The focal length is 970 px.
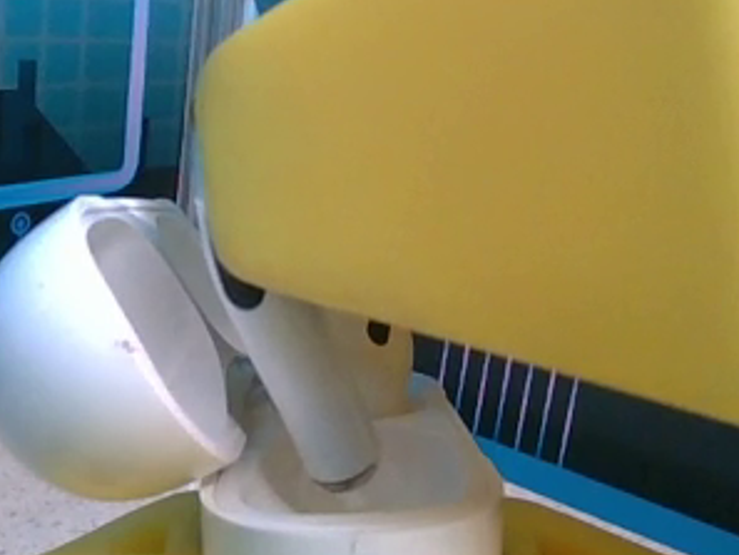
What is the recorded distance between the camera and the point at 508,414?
0.774 m

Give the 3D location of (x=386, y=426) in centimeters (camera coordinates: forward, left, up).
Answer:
(7.6, -0.1, -1.1)

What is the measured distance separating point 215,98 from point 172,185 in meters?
0.825

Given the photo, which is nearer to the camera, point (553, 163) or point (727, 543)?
point (553, 163)

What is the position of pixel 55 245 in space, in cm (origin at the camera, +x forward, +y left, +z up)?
(7.4, 2.4, 0.3)

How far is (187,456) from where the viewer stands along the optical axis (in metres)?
0.071

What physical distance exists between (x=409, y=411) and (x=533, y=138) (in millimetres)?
36

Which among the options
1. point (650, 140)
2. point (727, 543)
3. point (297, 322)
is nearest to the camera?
point (650, 140)

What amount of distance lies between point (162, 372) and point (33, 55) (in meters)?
0.697

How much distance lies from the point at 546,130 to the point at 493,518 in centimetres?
2.9

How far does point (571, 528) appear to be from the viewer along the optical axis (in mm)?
82

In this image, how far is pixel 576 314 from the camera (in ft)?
0.161

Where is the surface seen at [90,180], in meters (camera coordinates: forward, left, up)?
(0.785, 0.229, 0.080)

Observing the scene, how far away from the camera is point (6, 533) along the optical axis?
573mm

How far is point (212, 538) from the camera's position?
6.5 cm

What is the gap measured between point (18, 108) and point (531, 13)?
2.363 feet

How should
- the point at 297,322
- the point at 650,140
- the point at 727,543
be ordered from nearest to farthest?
the point at 650,140 < the point at 297,322 < the point at 727,543

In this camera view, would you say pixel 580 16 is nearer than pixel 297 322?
Yes

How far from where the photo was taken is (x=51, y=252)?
74 mm

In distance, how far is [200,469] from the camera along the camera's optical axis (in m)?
0.072

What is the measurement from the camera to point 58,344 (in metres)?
0.071

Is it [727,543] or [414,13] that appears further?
[727,543]
